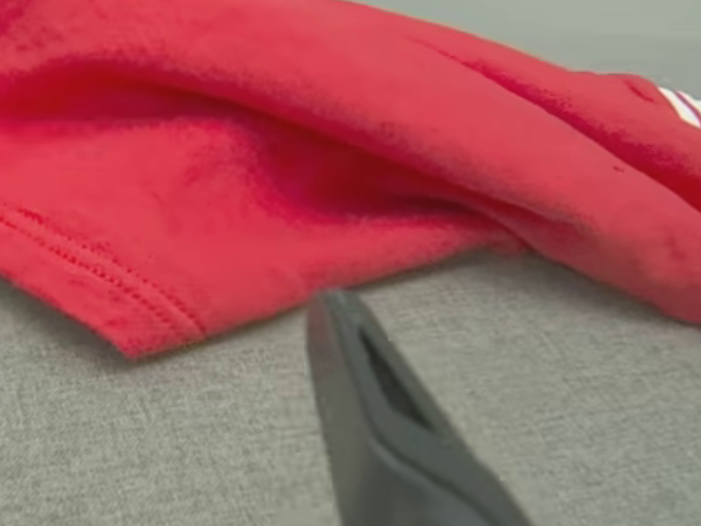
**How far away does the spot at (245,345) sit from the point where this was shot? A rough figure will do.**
About 212 millimetres.

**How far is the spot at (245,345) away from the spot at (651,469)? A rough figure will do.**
Just about 100 millimetres.

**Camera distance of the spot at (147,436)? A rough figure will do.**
182 millimetres, roughly.

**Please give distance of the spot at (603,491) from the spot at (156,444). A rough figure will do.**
It's about 104 millimetres.

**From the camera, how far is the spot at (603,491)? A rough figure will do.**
The camera is 215 millimetres from the spot at (603,491).

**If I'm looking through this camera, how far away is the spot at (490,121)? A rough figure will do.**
Around 247 millimetres.

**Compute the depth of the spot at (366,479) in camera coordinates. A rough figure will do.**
I'd estimate 88 millimetres.

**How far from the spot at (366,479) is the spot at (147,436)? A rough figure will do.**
roughly 105 millimetres

